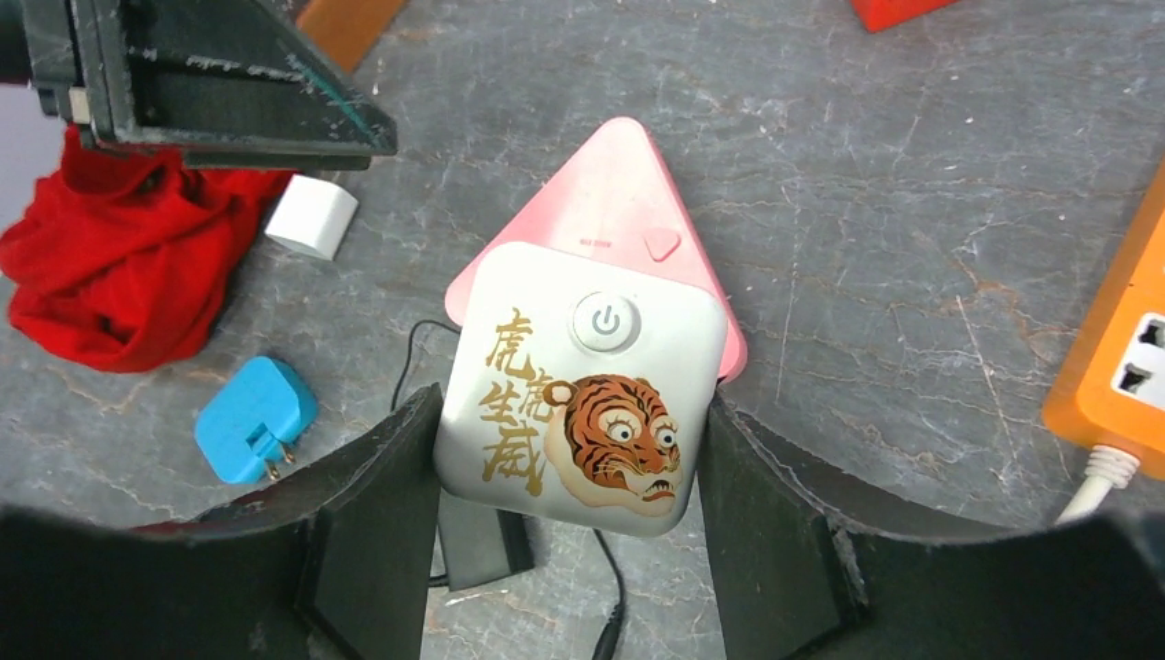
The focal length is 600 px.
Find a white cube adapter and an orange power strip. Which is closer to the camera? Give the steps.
White cube adapter: pixel (318, 205), depth: about 36.0 cm
Orange power strip: pixel (1106, 399), depth: about 21.3 cm
Compare the depths: 21.3 < 36.0
Closer to the camera: orange power strip
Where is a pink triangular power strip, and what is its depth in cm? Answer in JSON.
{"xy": [605, 213], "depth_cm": 28.2}
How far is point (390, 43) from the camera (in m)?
0.424
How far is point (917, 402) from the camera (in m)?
0.257
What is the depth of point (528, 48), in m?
0.385
